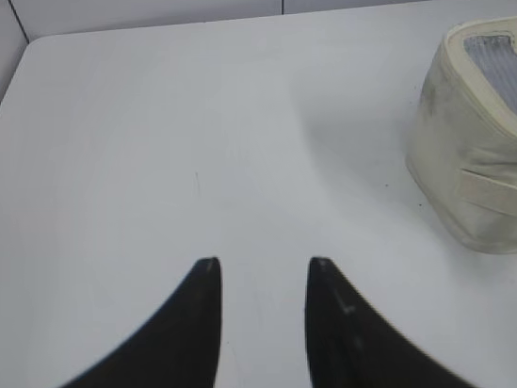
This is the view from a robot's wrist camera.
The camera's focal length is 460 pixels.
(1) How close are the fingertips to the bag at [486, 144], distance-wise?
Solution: 27.1 cm from the fingertips.
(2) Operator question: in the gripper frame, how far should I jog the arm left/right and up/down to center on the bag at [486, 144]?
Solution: Move the gripper 16.2 cm to the right and 2.8 cm down.
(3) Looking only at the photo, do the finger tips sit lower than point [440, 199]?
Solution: Yes.
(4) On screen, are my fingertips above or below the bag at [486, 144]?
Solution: In the image, the fingertips are below the bag at [486, 144].
